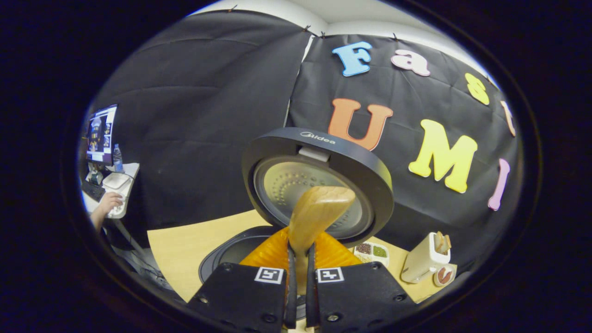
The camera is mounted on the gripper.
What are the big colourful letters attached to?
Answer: A black curtain or cloth backdrop.
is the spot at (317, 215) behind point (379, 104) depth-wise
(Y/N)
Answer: N.
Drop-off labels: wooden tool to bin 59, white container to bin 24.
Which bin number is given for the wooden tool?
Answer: The wooden tool goes to bin 59.
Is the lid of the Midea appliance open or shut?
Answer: The lid is open.
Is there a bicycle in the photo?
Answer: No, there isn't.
